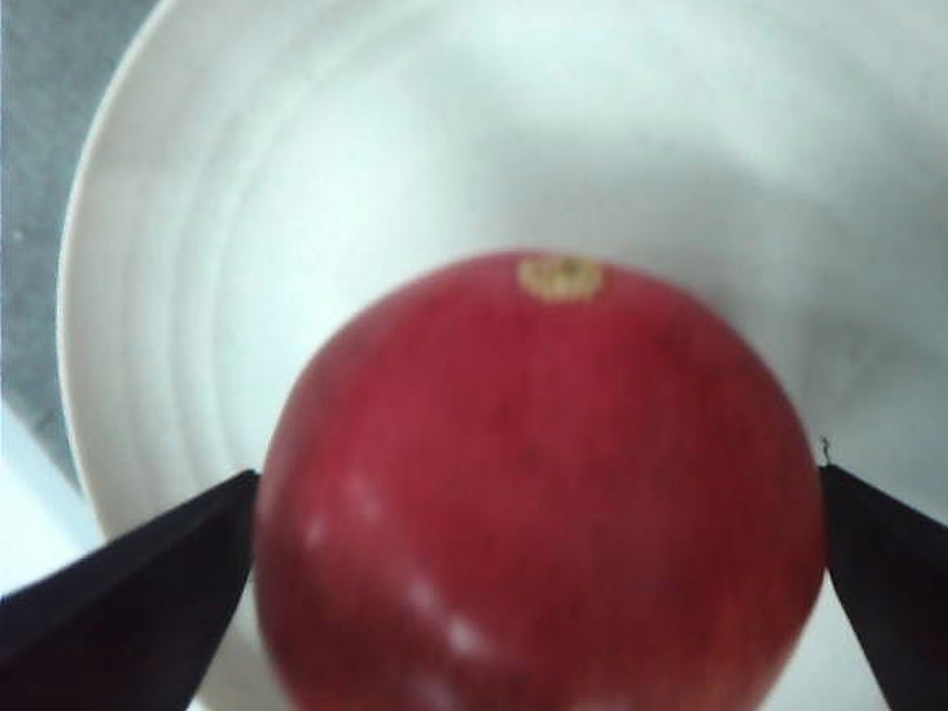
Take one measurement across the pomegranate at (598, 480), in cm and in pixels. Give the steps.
Real span ≈ 7.1 cm
Opposite edges: (262, 480), (819, 480)
Apparent span = 819 - 262 = 557 px
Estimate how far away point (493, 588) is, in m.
0.074
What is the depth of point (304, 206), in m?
0.143
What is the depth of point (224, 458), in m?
0.159
